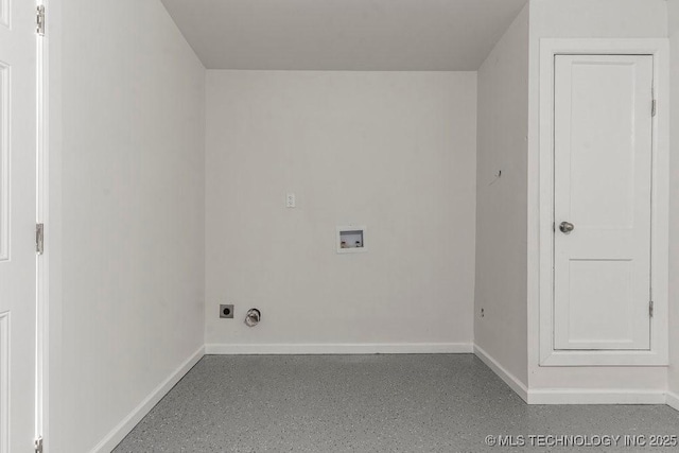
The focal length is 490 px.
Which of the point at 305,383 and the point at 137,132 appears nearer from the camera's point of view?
the point at 137,132

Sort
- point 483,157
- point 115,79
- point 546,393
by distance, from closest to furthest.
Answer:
point 115,79
point 546,393
point 483,157

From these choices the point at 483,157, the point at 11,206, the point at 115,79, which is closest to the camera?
the point at 11,206

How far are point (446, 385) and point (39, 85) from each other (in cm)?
271

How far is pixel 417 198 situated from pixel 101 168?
259 centimetres

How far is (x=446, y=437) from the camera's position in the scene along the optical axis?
2.34 m

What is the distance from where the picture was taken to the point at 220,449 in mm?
2203

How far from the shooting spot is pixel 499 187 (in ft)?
11.3

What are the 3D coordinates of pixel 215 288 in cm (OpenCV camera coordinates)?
(-101, 51, 403)

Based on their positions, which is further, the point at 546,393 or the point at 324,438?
the point at 546,393

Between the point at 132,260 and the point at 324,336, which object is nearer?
the point at 132,260

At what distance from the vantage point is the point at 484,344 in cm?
377

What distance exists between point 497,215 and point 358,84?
5.15 feet

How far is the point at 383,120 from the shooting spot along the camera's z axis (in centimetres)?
407

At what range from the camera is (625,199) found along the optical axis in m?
2.83

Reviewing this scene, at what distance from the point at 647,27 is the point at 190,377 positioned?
3567 millimetres

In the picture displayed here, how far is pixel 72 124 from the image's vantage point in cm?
187

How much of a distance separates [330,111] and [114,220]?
2.24m

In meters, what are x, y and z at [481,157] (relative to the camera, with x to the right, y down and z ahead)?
(1.14, -0.55, 3.94)

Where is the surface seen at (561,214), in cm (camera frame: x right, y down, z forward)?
(128, -7, 283)

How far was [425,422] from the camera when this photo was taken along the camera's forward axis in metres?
2.52

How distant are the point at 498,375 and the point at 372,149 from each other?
6.48 ft

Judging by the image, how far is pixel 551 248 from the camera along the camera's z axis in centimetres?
282
